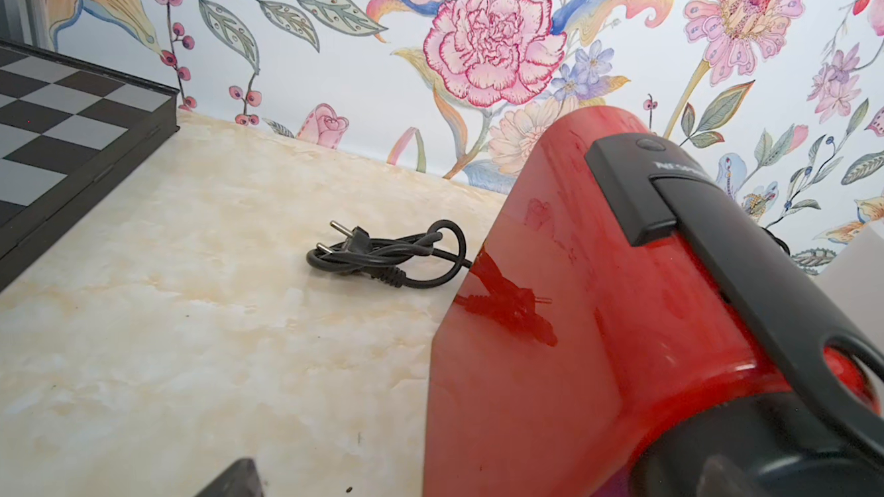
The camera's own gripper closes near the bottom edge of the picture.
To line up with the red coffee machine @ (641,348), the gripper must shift right.
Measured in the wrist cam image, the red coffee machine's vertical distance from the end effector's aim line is 0.4 centimeters up.
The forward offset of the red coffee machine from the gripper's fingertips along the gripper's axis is 3.5 centimeters.
